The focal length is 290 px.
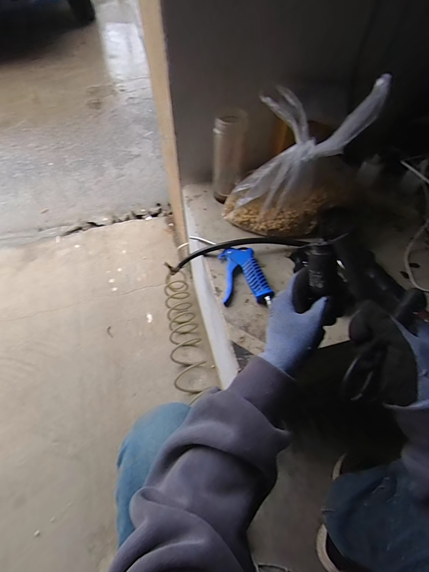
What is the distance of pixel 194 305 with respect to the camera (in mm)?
960

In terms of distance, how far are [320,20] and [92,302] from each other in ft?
3.11

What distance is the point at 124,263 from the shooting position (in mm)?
1083

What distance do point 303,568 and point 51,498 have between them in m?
0.61

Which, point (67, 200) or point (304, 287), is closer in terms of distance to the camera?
point (304, 287)

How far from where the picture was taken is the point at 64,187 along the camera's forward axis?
136.8 centimetres

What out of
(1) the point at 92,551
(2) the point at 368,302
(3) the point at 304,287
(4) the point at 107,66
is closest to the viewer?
(2) the point at 368,302

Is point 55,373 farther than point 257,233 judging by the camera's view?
Yes

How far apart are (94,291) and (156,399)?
1.432ft

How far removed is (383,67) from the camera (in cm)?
54.0

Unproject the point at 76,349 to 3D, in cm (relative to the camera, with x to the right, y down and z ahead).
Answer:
(-43.4, 20.1, 91.3)

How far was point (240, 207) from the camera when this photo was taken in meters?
0.58

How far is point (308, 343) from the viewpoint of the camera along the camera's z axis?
1.061 ft

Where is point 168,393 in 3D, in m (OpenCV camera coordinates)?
(-0.136, 0.316, 0.852)

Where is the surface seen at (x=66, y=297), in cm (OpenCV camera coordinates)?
(-51.5, 4.0, 100.7)

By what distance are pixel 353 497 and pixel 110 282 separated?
35.84 inches

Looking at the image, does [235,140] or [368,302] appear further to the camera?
[235,140]

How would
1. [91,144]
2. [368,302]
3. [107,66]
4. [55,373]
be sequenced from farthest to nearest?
[107,66] → [91,144] → [55,373] → [368,302]

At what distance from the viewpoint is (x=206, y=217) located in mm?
623

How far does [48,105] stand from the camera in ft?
5.52

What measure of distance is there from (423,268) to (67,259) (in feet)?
3.55

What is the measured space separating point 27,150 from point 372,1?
161.6 centimetres

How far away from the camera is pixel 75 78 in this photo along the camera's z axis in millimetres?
1825
